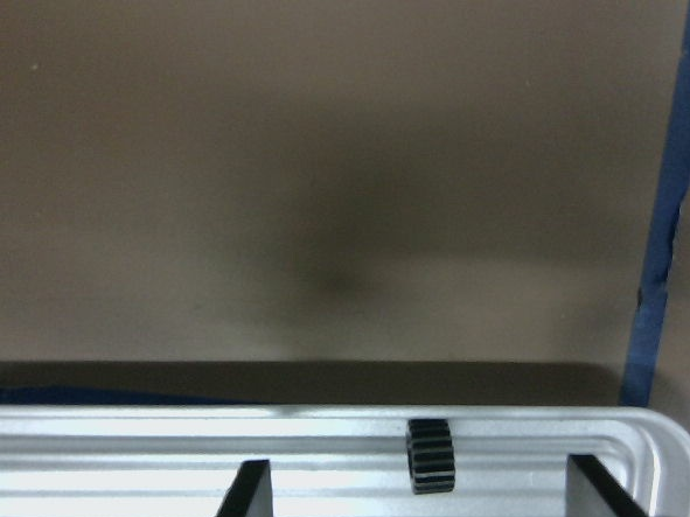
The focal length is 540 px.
**Which horizontal and vertical shift centers the end effector on the small black toothed bearing gear at pixel (429, 434) in centimeters?**
right 0 cm / up 1 cm

